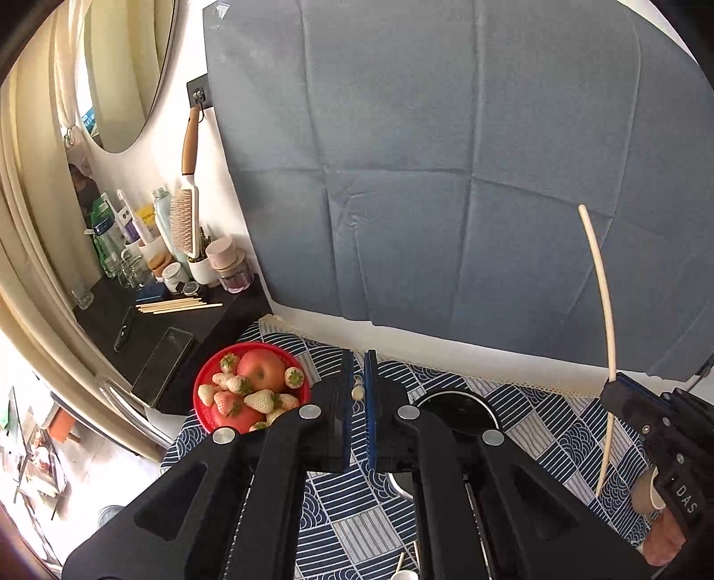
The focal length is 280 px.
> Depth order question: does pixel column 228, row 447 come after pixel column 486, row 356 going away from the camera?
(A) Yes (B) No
(B)
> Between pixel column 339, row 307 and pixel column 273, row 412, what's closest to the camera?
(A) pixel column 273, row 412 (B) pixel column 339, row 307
(A)
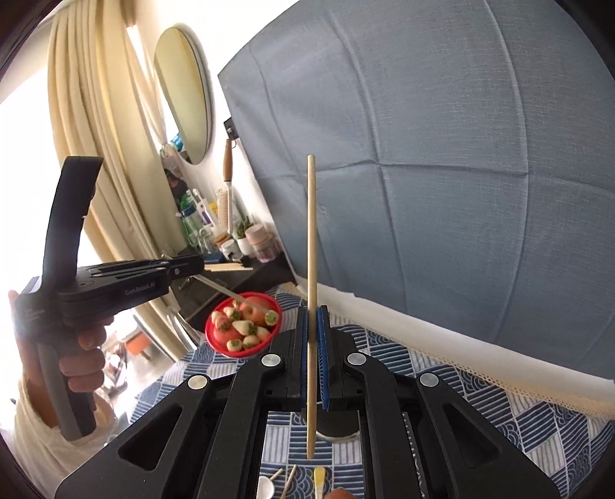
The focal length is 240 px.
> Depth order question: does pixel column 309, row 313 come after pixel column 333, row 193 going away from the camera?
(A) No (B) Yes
(A)
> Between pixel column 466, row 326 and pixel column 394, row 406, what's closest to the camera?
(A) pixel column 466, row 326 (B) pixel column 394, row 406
(B)
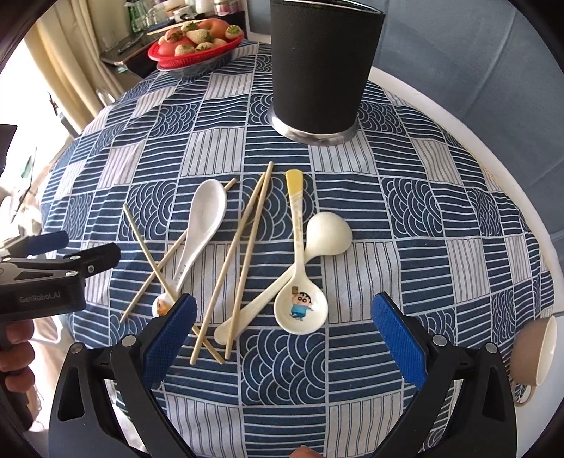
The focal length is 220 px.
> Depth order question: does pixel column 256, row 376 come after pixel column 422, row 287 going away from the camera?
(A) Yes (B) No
(B)
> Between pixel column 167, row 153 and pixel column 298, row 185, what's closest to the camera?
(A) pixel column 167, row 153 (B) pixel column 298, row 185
(B)
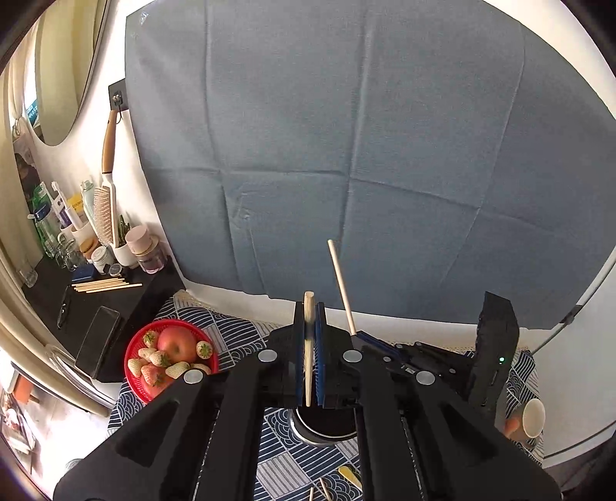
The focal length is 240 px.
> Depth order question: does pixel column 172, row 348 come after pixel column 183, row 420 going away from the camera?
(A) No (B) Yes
(B)
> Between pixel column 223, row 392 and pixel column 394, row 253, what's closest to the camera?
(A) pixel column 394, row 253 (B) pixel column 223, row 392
(B)
